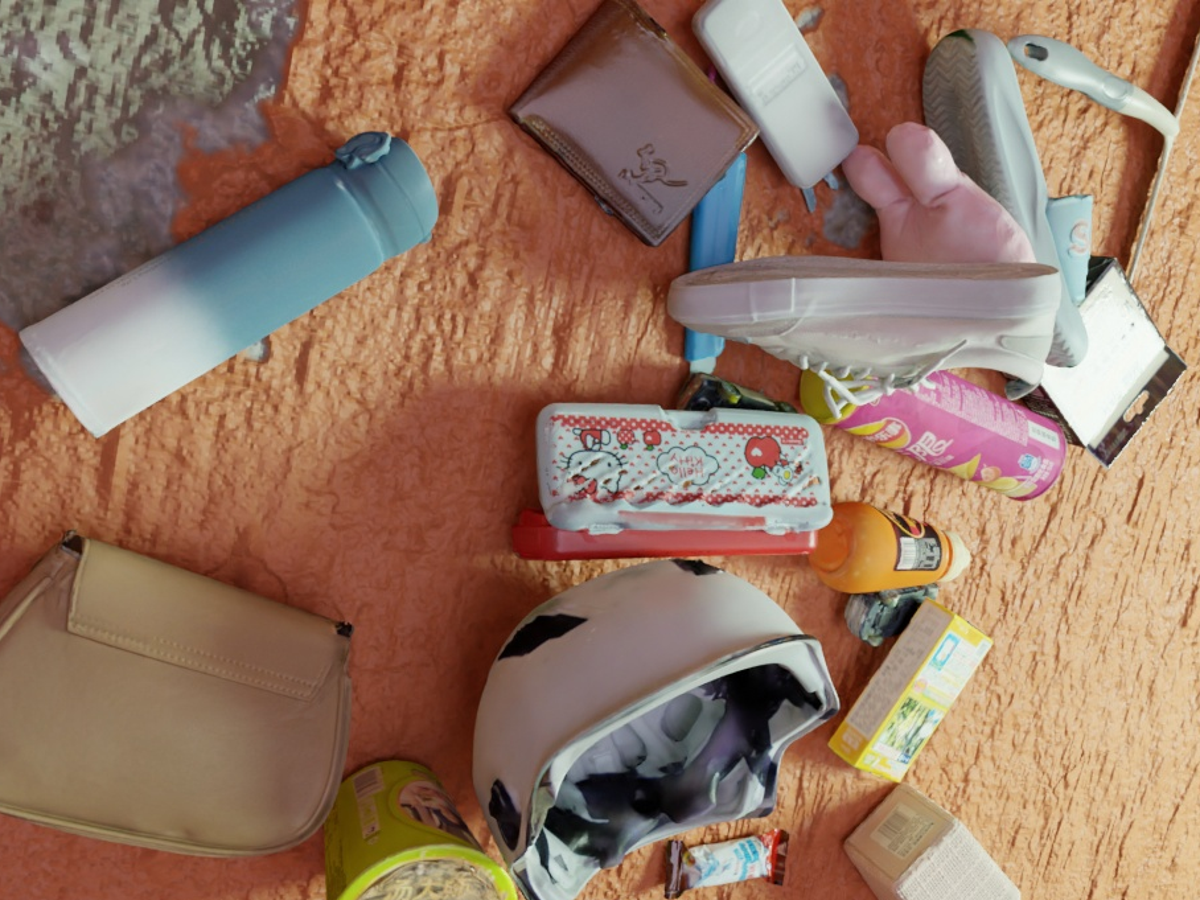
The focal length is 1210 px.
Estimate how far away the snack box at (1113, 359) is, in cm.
95.4
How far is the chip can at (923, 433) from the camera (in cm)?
88.5
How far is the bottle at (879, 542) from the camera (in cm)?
91.0
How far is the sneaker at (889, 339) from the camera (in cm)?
76.4
